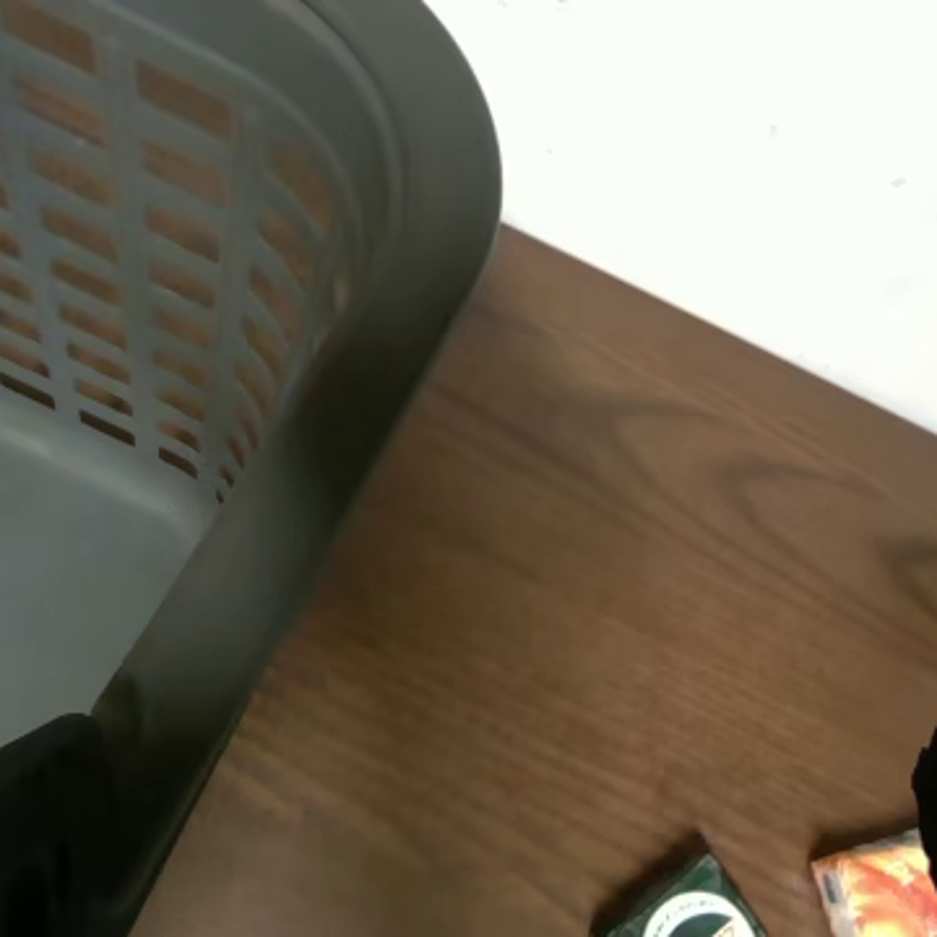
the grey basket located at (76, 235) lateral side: left
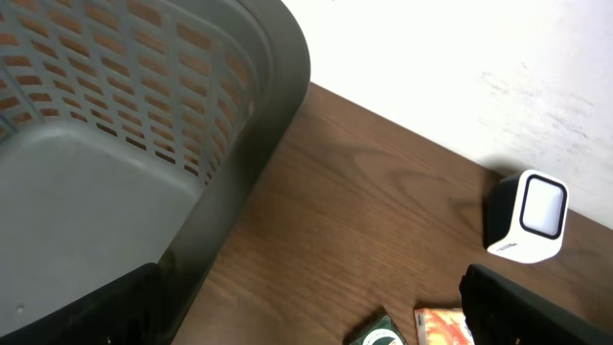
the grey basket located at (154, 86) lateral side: left
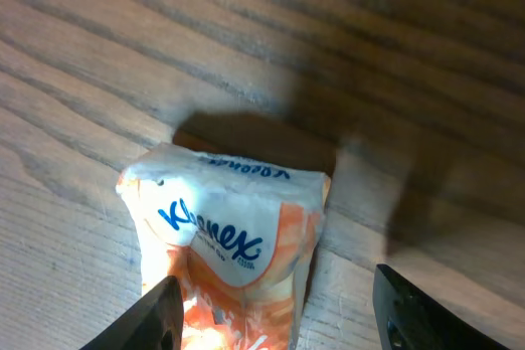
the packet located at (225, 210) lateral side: left
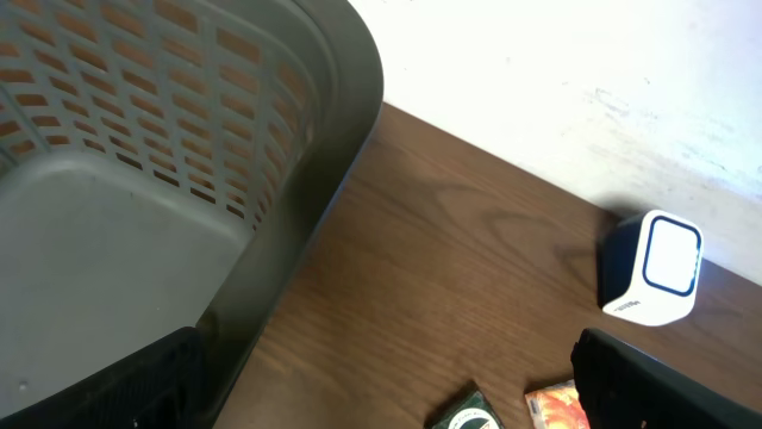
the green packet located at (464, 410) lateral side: right
